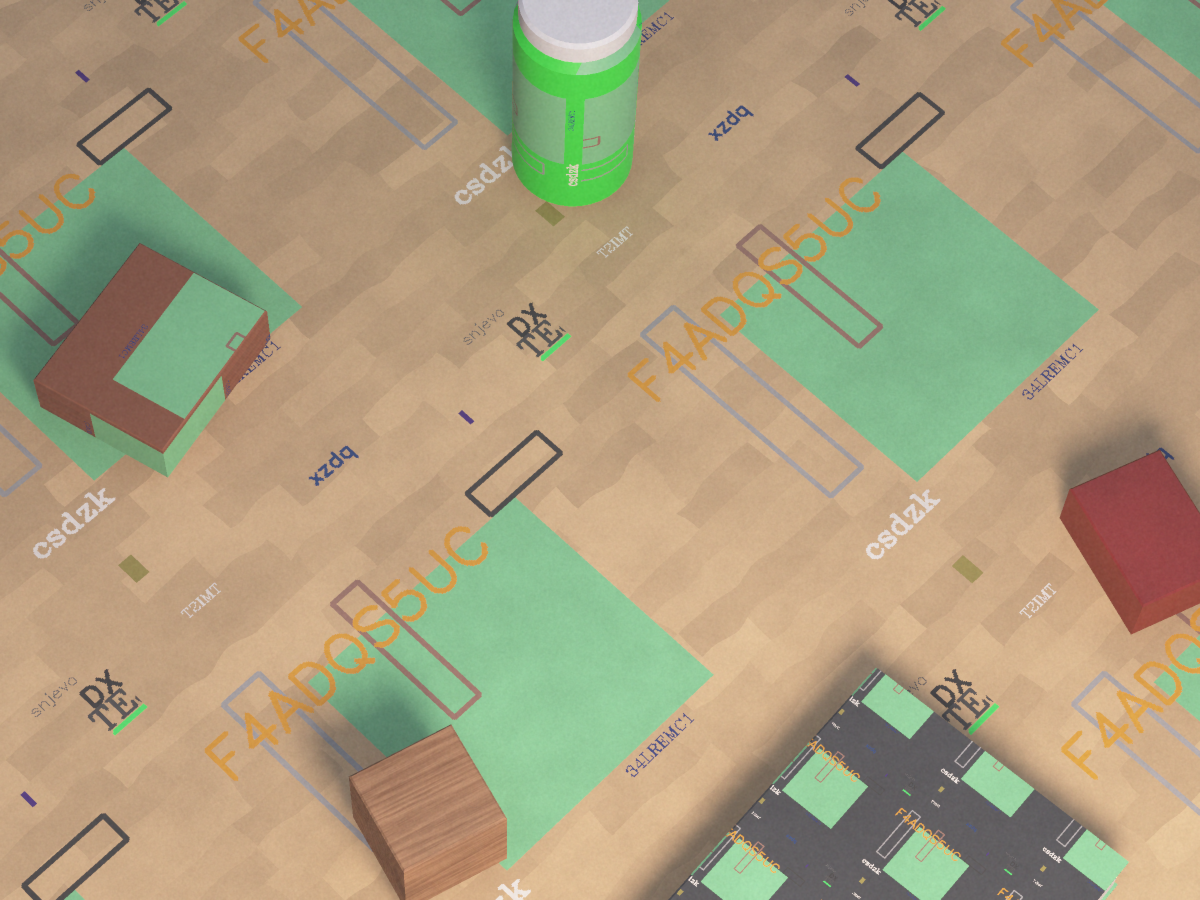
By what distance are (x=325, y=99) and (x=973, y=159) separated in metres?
0.342

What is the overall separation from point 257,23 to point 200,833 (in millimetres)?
458

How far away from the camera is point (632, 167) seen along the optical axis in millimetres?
1678

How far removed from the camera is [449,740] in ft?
4.819

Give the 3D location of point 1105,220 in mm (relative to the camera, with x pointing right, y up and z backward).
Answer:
(263, 119, -1671)

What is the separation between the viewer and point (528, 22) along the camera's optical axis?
154.3 cm

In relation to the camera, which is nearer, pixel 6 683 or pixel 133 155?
pixel 6 683

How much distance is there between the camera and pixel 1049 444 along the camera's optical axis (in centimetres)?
160.9

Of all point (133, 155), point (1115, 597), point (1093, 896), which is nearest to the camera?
point (1093, 896)

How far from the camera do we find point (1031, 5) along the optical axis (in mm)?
1733

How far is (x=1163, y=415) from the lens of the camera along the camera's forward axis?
1.618 meters

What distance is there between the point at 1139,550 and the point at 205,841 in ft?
1.526

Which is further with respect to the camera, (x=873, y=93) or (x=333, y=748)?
(x=873, y=93)

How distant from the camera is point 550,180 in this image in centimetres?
164.1

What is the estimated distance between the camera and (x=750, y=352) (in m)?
1.628

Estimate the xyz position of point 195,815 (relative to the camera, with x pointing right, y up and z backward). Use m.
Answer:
(-0.189, -0.171, -1.505)

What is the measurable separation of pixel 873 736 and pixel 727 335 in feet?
0.793
